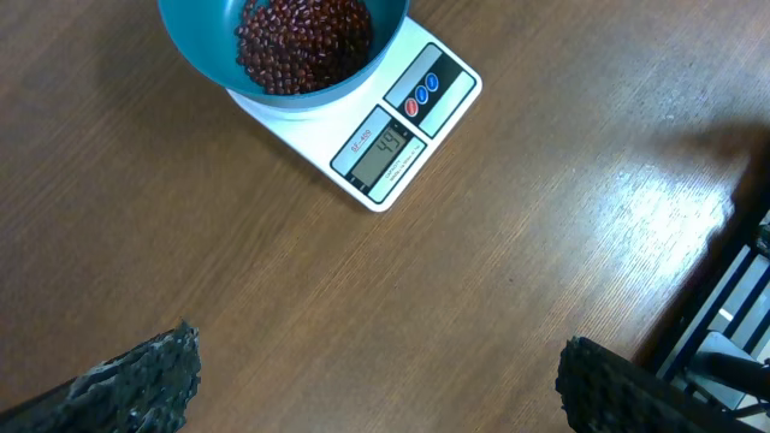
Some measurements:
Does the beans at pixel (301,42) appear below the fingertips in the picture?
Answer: No.
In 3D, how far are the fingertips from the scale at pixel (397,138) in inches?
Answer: 10.2 inches.
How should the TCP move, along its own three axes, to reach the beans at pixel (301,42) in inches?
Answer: Left 2.6 inches, up 2.4 inches, forward 10.6 inches.
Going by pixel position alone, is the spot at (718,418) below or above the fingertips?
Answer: Below.
